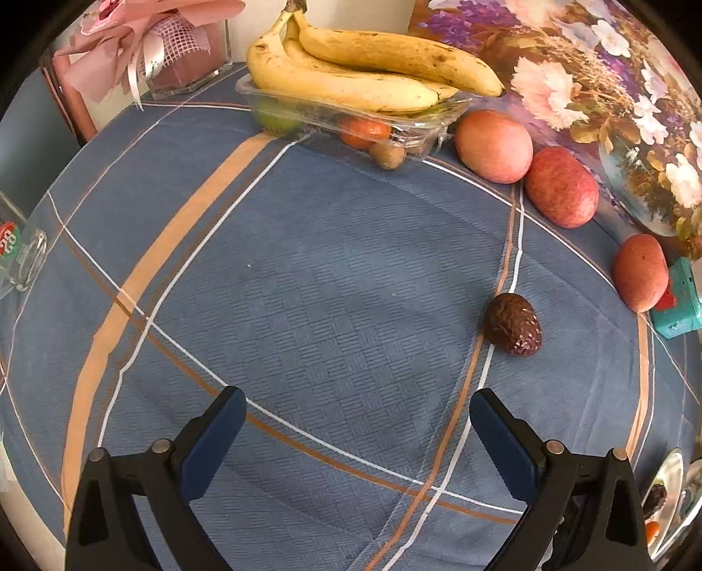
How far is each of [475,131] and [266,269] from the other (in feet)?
0.626

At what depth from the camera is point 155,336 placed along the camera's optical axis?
13.2 cm

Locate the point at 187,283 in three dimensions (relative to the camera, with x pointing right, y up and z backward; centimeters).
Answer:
(-10.5, 1.5, -14.5)

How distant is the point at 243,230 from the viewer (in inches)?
6.30

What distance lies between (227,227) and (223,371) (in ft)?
0.309

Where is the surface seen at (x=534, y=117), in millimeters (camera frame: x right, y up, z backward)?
(175, 186, -169)

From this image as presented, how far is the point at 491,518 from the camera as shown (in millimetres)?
110

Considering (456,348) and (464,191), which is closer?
(456,348)

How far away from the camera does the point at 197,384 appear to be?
0.415ft

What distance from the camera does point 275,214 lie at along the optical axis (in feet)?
0.543

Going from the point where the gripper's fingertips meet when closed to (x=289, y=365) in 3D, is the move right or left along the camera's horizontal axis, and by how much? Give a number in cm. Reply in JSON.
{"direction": "left", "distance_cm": 3.4}

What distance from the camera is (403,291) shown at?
153mm

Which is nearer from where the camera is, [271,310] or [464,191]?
[271,310]

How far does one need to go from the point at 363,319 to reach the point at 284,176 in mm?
122

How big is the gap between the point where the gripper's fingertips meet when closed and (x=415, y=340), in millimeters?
40

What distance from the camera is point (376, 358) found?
140 millimetres

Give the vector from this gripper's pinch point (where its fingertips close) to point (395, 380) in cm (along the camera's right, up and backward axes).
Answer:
(2.2, -0.3, -0.6)

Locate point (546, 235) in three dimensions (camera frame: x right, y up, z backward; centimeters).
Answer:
(16.2, 6.1, -18.0)

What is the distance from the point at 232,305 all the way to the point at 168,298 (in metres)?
0.048

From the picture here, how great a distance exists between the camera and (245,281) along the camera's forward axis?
5.85 inches

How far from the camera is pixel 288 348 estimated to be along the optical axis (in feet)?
0.453

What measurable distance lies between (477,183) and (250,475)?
25.9 centimetres

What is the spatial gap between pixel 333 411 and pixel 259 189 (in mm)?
156

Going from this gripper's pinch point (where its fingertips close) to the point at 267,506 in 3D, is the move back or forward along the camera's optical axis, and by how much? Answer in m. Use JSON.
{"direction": "back", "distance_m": 0.022}

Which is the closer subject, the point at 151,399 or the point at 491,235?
the point at 151,399
